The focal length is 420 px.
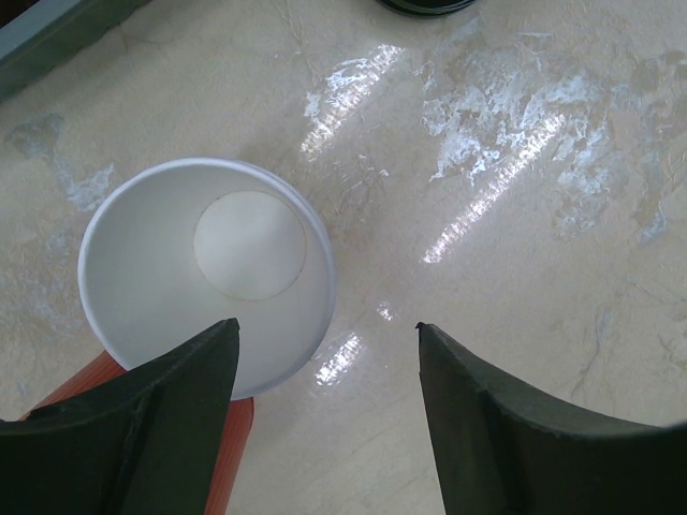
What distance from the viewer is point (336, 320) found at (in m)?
0.261

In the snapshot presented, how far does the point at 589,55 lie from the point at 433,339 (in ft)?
0.707

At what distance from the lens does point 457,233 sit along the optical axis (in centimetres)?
25.5

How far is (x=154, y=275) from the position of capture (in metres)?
0.186

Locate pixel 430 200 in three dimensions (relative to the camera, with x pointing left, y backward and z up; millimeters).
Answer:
(-48, -250, 36)

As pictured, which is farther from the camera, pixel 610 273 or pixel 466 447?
pixel 610 273

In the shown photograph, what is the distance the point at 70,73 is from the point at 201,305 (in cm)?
14.7

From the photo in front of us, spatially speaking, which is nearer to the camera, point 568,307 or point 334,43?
point 334,43

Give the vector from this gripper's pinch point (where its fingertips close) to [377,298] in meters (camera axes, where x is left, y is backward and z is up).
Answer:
(-0.025, -0.112, 0.001)

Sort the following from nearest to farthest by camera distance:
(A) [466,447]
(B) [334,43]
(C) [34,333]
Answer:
(A) [466,447]
(B) [334,43]
(C) [34,333]

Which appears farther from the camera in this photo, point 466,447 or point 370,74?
point 370,74

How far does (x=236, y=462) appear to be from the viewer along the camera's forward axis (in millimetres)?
229

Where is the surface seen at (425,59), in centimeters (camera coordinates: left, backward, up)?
(-4.2, -23.4, 11.3)

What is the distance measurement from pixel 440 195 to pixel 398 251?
0.042 metres

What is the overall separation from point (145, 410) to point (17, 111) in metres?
0.235

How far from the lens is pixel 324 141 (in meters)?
0.240

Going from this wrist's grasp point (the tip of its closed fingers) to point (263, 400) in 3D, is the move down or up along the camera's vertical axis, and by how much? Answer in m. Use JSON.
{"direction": "down", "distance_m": 0.066}

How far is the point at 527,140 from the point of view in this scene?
0.807 feet

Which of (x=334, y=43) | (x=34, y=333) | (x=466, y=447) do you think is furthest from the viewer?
(x=34, y=333)

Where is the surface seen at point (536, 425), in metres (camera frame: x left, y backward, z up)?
(-0.028, -0.062, -0.024)

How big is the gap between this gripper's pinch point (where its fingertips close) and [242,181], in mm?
92

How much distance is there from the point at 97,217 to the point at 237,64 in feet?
0.433

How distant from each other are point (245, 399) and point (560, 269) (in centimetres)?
21.2

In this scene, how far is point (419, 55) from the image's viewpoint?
233 mm

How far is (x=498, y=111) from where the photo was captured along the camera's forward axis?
0.242 metres

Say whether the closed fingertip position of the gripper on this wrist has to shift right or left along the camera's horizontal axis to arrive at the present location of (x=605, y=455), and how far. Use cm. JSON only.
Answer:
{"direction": "right", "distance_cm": 3.6}

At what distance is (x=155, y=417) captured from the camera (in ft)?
0.269
